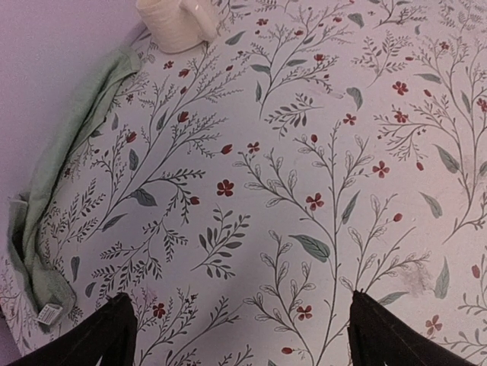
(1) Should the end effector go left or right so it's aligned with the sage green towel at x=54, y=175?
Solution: left
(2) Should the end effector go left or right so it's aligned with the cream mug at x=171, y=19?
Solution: left
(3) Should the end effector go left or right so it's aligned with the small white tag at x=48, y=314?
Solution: left
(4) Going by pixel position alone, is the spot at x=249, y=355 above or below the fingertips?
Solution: below
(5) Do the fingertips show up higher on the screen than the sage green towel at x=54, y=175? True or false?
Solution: false
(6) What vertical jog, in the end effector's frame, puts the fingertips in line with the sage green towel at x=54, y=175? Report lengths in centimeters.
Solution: 3.7 cm down
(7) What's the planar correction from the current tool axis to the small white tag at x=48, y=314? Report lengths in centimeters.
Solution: 22.1 cm left, 14.3 cm down
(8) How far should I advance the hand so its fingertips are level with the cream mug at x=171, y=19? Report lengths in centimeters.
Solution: about 27.2 cm
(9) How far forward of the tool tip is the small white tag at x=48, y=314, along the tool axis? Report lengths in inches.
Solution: about 2.4 in
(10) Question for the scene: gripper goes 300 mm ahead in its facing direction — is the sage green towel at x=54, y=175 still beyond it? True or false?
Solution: false
